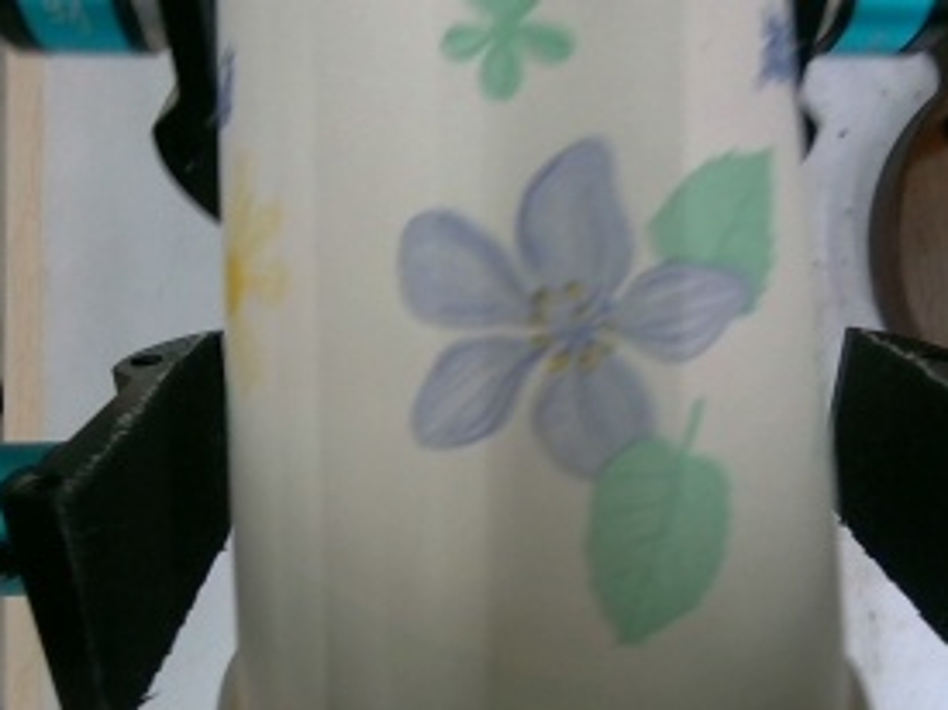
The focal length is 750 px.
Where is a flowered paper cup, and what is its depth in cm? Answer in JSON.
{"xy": [536, 566], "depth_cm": 5.0}
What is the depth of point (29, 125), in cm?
17.9
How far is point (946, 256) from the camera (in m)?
0.172
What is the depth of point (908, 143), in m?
0.176
